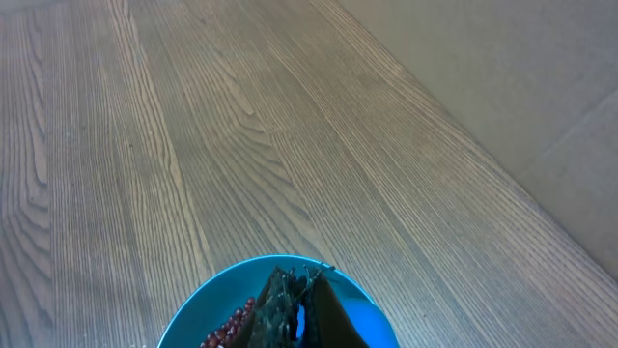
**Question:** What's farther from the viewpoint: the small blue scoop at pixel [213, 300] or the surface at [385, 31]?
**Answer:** the surface at [385, 31]

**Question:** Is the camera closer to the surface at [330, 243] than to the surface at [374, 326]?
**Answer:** no

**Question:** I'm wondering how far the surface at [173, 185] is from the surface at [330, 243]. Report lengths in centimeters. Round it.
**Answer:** 21 centimeters

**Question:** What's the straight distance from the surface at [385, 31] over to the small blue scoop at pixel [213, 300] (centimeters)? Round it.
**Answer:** 48 centimeters

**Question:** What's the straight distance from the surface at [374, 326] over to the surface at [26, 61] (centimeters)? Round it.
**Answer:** 69 centimeters

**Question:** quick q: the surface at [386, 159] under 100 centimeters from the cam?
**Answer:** yes

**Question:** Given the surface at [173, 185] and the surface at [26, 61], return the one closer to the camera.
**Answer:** the surface at [173, 185]

